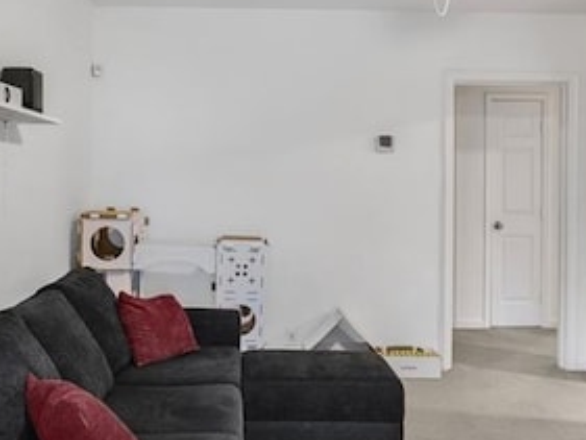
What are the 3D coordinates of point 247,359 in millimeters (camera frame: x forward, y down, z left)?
(3432, 676, 229)

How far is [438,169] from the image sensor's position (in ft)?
16.4

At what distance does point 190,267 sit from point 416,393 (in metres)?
1.65

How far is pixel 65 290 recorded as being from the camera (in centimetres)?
307

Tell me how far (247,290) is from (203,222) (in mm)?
604

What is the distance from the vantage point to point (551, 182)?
544 centimetres

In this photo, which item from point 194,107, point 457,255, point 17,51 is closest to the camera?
point 17,51

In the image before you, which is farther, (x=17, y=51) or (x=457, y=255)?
(x=457, y=255)

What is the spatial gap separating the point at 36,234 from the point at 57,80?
0.92 meters

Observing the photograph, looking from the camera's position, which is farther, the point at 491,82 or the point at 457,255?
the point at 457,255

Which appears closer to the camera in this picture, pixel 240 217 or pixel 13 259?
pixel 13 259

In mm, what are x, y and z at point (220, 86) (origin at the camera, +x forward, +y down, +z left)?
(4865, -935, 517)

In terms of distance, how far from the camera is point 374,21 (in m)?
4.93

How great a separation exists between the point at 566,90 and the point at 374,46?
4.64ft

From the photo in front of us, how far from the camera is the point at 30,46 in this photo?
3.37 metres

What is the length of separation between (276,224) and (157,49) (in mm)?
1476

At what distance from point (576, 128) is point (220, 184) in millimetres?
2528

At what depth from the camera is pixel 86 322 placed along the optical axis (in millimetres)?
3089

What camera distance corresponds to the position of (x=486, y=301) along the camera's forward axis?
6.53m

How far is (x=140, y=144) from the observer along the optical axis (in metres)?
4.84

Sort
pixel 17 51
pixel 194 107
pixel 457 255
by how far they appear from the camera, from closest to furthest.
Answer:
pixel 17 51, pixel 194 107, pixel 457 255

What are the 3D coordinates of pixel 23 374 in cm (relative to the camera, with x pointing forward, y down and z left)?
(205, 46, 80)

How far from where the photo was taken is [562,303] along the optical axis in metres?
5.15
